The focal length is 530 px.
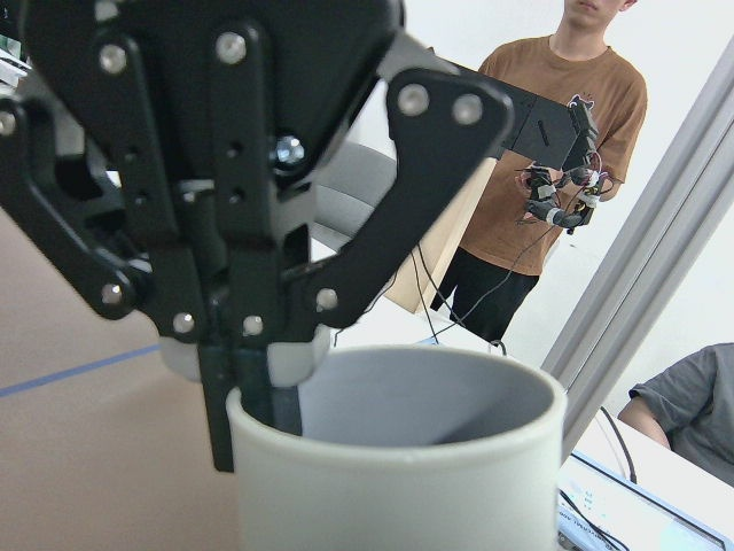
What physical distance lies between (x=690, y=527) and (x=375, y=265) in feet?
3.114

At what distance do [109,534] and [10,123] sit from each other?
1.248 ft

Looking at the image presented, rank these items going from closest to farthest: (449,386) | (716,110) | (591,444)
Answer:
1. (449,386)
2. (716,110)
3. (591,444)

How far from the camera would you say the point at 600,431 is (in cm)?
106.2

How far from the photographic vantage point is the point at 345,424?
0.512 feet

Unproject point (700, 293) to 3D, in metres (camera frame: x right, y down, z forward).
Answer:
(1.324, 0.078, 2.112)

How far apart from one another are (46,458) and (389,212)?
1.490 feet

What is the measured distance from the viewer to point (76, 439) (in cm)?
45.9

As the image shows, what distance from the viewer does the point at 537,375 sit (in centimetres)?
13.4

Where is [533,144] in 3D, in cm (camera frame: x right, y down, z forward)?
(33.4, -26.2, 107.1)

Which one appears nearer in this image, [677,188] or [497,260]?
[677,188]

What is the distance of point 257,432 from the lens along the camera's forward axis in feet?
0.338

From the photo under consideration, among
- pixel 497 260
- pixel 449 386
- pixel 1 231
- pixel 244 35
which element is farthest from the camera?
pixel 497 260

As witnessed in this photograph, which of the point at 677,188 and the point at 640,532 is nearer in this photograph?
the point at 677,188

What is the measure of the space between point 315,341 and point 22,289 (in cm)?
63.7

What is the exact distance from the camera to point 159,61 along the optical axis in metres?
0.105

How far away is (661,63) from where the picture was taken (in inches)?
80.21

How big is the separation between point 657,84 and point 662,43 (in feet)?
0.494

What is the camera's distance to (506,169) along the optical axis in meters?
1.486

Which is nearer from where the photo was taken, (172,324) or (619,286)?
(172,324)

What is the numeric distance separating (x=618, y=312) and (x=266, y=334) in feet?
1.359

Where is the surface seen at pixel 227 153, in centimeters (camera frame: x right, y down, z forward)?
(-2.7, -2.3, 10.2)

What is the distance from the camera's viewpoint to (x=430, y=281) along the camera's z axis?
124.1 centimetres
